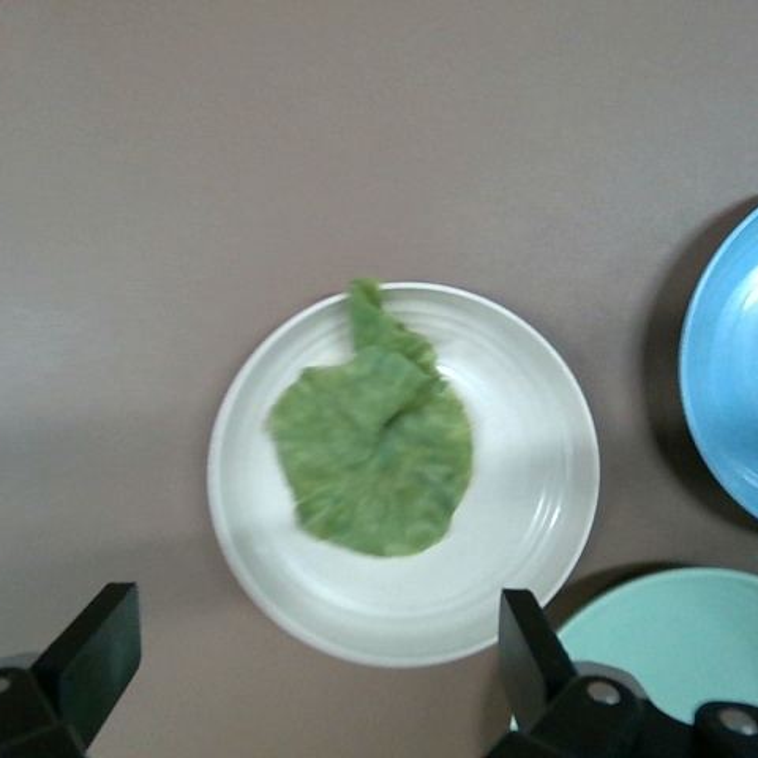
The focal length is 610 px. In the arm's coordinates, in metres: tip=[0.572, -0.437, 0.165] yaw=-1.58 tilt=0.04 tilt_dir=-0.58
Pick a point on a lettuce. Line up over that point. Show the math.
Lettuce: pixel (376, 461)
Where the gripper would land: (333, 488)
Error right in the picture ≈ 0.023 m
Error up in the picture ≈ 0.013 m
Picture right, in the arm's axes = (cos(yaw), sin(yaw)) = (cos(-1.58), sin(-1.58)) = (-0.009, -1.000)
Picture up, in the arm's axes = (-sin(yaw), cos(yaw)) = (1.000, -0.009)
Move = error right × picture right + error up × picture up = 0.023 × (-0.009, -1.000) + 0.013 × (1.000, -0.009) = (0.013, -0.023) m
Goal = tip + move = (0.572, -0.437) + (0.013, -0.023) = (0.585, -0.460) m
Length of the move = √(0.013² + (-0.023)²) = 0.026 m
Lined up to begin with (within 0.02 m)? 0.026 ≥ 0.02, so no
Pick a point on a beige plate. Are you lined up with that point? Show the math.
Beige plate: pixel (544, 521)
Where the gripper would land: (333, 488)
Error right in the picture ≈ 0.111 m
Error up in the picture ≈ -0.021 m
Picture right, in the arm's axes = (cos(yaw), sin(yaw)) = (cos(-1.58), sin(-1.58)) = (-0.009, -1.000)
Picture up, in the arm's axes = (-sin(yaw), cos(yaw)) = (1.000, -0.009)
Move = error right × picture right + error up × picture up = 0.111 × (-0.009, -1.000) + (-0.021) × (1.000, -0.009) = (-0.022, -0.111) m
Goal = tip + move = (0.572, -0.437) + (-0.022, -0.111) = (0.550, -0.548) m
Length of the move = √((-0.022)² + (-0.111)²) = 0.113 m
Lined up (within 0.02 m)? 0.113 ≥ 0.02, so no
